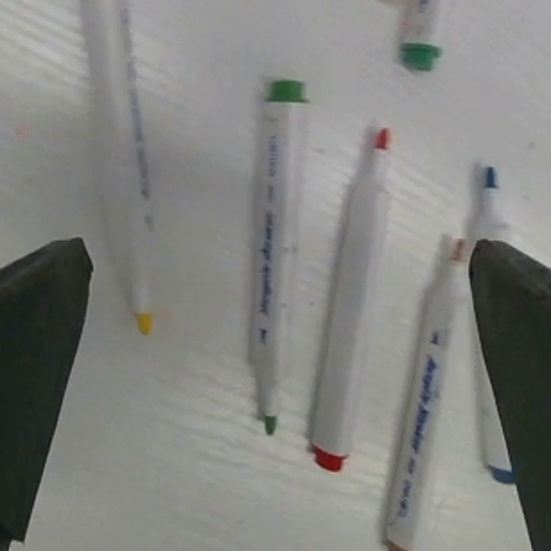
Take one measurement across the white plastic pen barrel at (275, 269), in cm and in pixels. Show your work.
Real size ≈ 11.4 cm
Edge pixels: (267, 433), (286, 82)
Size in pixels = sqrt((286 - 267)^2 + (433 - 82)^2) = 352 px
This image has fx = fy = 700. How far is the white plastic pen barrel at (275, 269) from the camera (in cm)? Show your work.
Depth = focal length * real size / size in pixels = 700 * 11.4 / 352 = 22.7 cm
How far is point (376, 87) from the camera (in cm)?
23.1
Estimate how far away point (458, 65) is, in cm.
23.8
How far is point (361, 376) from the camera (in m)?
0.237
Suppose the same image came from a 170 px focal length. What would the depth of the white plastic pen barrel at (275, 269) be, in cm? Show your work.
Depth = focal length * real size / size in pixels = 170 * 11.4 / 352 = 5.5 cm
